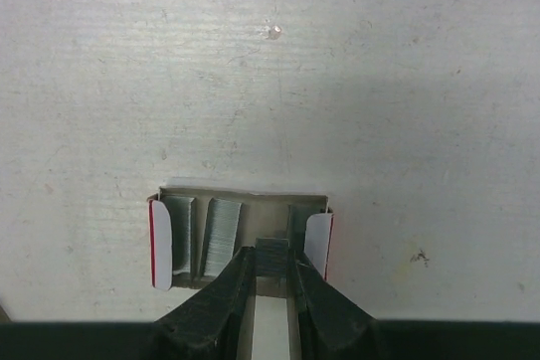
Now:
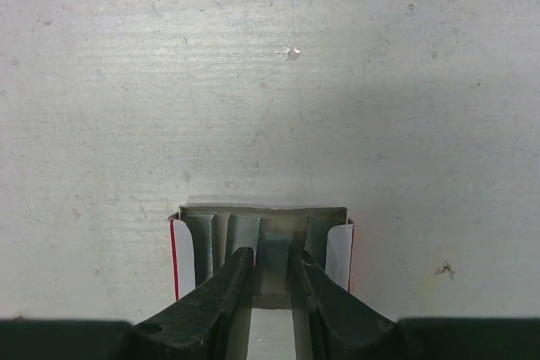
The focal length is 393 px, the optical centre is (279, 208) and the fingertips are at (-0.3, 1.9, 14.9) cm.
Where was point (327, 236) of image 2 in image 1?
[306, 223]
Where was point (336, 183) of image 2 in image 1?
[314, 166]
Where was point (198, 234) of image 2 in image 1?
[177, 216]
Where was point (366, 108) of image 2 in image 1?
[346, 91]
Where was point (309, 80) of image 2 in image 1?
[290, 60]
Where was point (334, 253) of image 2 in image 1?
[313, 240]
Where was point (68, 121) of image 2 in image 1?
[42, 93]
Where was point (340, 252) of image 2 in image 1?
[318, 240]
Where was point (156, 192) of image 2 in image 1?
[132, 169]
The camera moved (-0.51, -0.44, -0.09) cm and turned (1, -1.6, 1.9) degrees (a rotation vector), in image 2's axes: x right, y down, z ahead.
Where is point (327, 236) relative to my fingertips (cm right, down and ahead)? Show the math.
Match in image 1: (306, 223)
Lens distortion: small
Corrected for the turn = (306, 223) rotated by (-1, 1.6, -1.9) degrees = (318, 229)
Disparity in x = 318 - 327 = -9 px, too small to triangulate
Depth ~ 14.9 cm
Right of the camera = (x - centre x) * depth / focal length = (327 - 279) * 14.9 / 393 = 1.8 cm
Down from the camera = (y - centre y) * depth / focal length = (236 - 208) * 14.9 / 393 = 1.1 cm
From the fingertips = (right, down, depth) - fingertips = (1.8, 1.1, 14.9) - (-0.3, 1.9, 14.9) = (2.1, -0.8, 0.0) cm
Between the fingers? maybe
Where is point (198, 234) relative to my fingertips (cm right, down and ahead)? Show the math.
Match in image 1: (177, 216)
Lens distortion: small
Corrected for the turn = (177, 216) rotated by (-1, 1.6, -1.9) degrees = (189, 226)
Disparity in x = 189 - 198 = -9 px, too small to triangulate
Depth ~ 15.3 cm
Right of the camera = (x - centre x) * depth / focal length = (198 - 279) * 15.3 / 393 = -3.2 cm
Down from the camera = (y - centre y) * depth / focal length = (234 - 208) * 15.3 / 393 = 1.0 cm
From the fingertips = (right, down, depth) - fingertips = (-3.2, 1.0, 15.3) - (-0.3, 1.9, 14.9) = (-2.9, -0.9, 0.4) cm
Between the fingers? maybe
